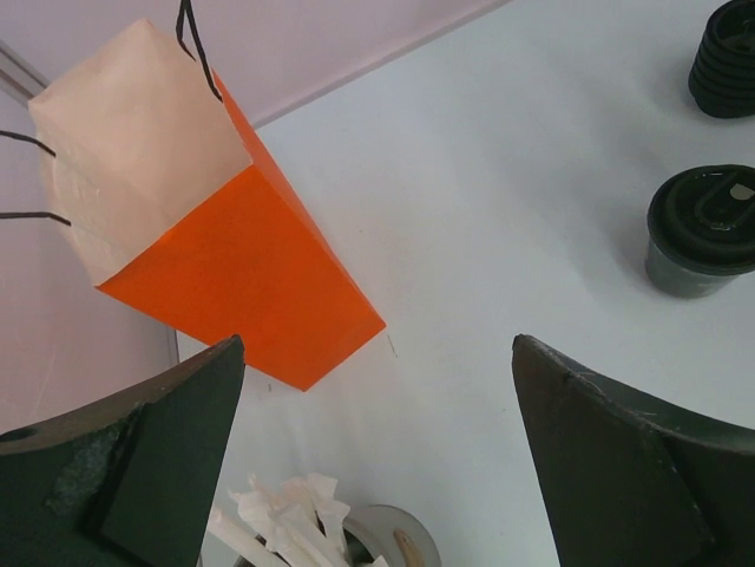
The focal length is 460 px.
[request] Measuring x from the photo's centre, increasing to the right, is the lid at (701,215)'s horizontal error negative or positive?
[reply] positive
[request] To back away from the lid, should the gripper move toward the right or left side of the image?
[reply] left
